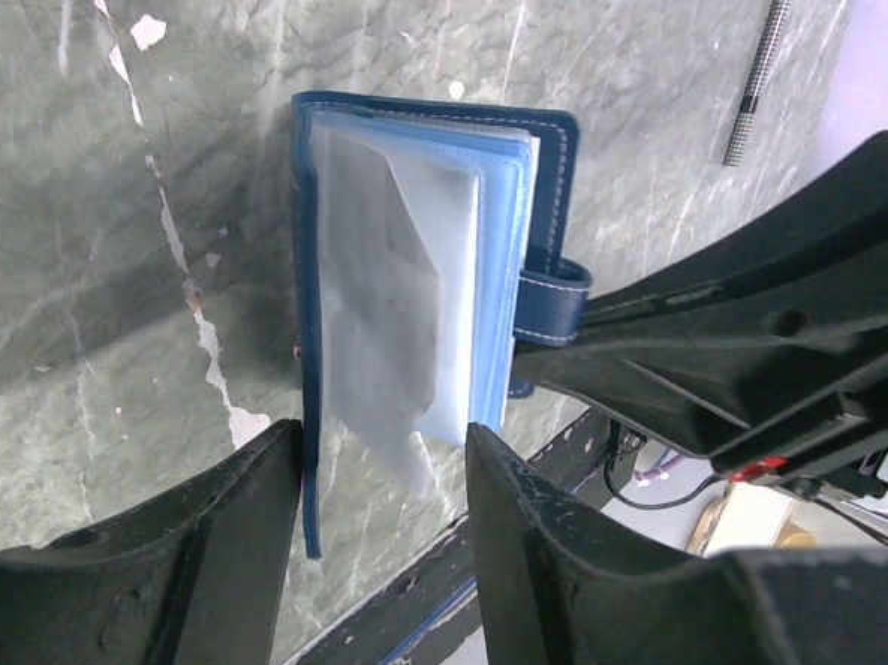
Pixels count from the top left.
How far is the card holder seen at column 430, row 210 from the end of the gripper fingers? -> 0.056 m.
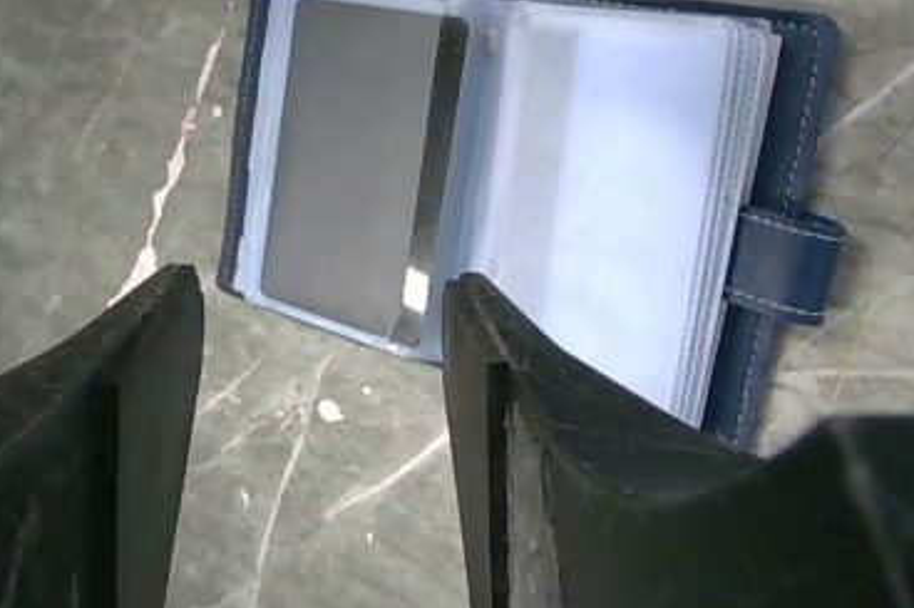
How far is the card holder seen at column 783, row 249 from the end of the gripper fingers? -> 0.106 m.
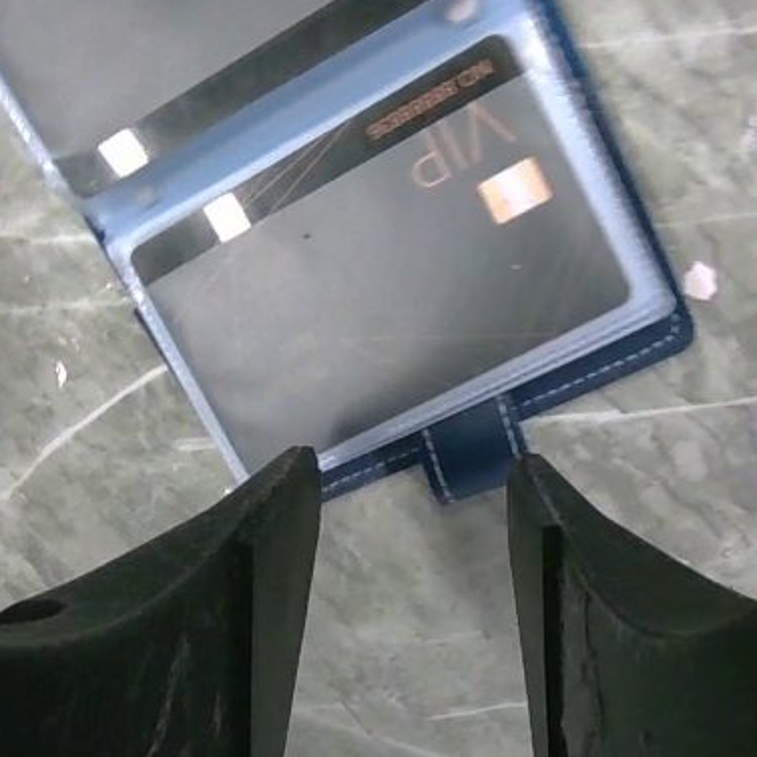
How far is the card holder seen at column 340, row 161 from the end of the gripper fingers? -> 0.057 m.
